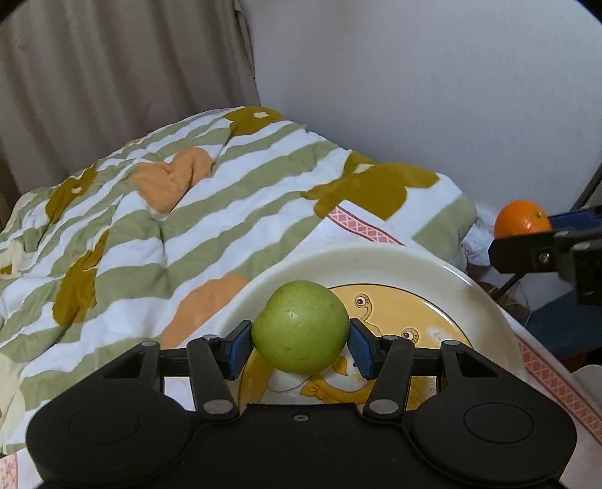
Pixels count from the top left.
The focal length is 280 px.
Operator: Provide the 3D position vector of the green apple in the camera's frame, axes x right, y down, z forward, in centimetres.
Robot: (-0.1, 3.2, 12.6)
